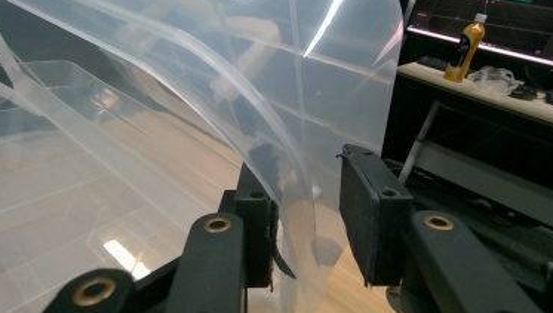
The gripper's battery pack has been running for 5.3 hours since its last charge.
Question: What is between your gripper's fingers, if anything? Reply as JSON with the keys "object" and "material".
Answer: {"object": "edge of a clear container or lid", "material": "plastic"}

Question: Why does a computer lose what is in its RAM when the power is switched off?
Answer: Ordinary RAM is volatile, meaning it needs constant power to keep its data.

Question: does the yellow bottle at pixel [466, 46] sit further than 0.49 metres away from the lens
Write 1 for yes and 0 for no.
Answer: 1

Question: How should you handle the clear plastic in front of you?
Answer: Grip it gently by the rim and avoid squeezing or bending it hard, since thin plastic can crack or flex.

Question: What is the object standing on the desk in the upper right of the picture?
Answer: A yellow bottle

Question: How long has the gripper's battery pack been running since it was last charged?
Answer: 5.3 hours

Question: In terms of distance to the camera, which is greater: the spot at pixel [436, 48] or the spot at pixel [546, 88]?
Answer: the spot at pixel [436, 48]

